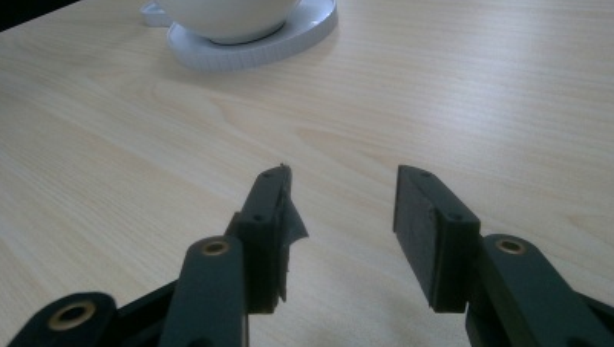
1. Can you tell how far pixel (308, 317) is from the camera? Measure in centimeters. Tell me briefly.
Measured from the camera, pixel (308, 317) is 13.3 cm away.
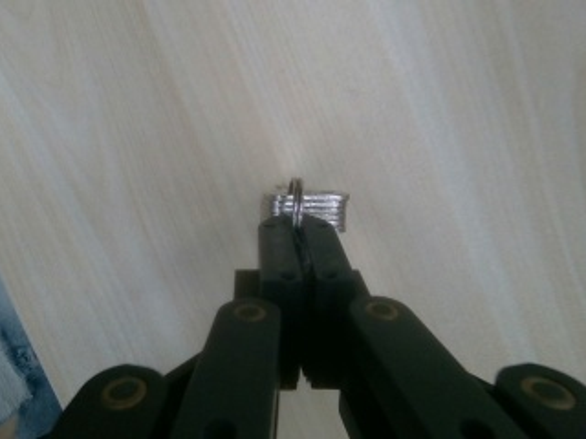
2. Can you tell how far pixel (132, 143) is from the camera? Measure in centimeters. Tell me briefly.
Measured from the camera, pixel (132, 143) is 16.5 cm away.
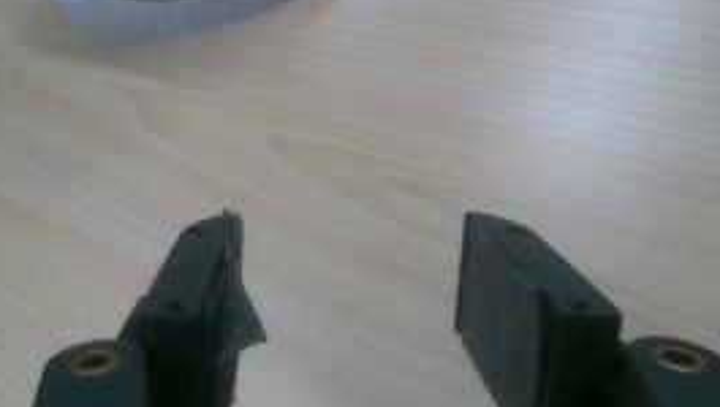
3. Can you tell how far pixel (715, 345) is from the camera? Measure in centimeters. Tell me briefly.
Measured from the camera, pixel (715, 345) is 14.5 cm away.
